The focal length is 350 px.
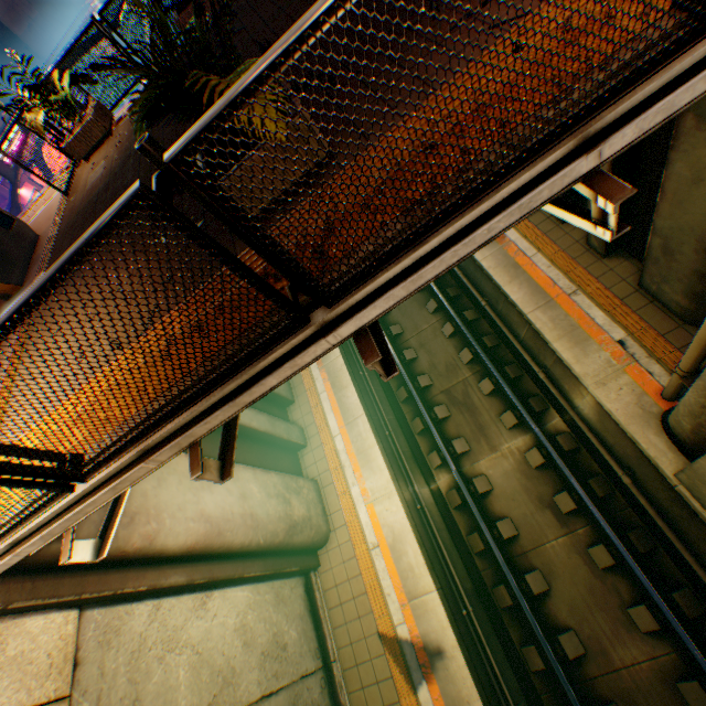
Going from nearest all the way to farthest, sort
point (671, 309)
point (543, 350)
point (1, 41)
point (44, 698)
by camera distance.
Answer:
point (44, 698) < point (671, 309) < point (543, 350) < point (1, 41)

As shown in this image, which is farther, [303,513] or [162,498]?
[303,513]

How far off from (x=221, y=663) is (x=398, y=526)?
383 centimetres

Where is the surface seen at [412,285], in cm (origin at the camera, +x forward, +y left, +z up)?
(227, -38, 44)

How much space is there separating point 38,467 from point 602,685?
350 inches

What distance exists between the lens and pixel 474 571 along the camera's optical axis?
25.4 ft

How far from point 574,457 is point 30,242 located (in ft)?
39.6

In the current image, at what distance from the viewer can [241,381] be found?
2594 mm

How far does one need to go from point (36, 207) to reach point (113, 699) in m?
10.6

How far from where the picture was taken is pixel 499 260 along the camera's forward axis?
8.88 m

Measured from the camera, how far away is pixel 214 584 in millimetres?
5949

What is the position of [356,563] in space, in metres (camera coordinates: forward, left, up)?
(7.68, -0.08, -4.57)

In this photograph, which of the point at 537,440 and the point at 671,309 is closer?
the point at 671,309

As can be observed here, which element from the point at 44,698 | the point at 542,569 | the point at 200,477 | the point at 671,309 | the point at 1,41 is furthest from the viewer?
the point at 1,41

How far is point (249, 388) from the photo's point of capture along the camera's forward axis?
2.56 meters

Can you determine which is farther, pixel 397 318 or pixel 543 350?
pixel 397 318

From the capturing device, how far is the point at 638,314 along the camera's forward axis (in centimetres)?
688

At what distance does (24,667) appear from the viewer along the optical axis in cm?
369

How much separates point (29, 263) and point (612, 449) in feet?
39.4

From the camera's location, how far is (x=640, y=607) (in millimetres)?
6082

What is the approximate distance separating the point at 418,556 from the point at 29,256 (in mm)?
9726

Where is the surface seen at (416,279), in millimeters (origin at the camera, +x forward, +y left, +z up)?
(2246, -404, 467)

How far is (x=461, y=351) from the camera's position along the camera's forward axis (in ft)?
31.6
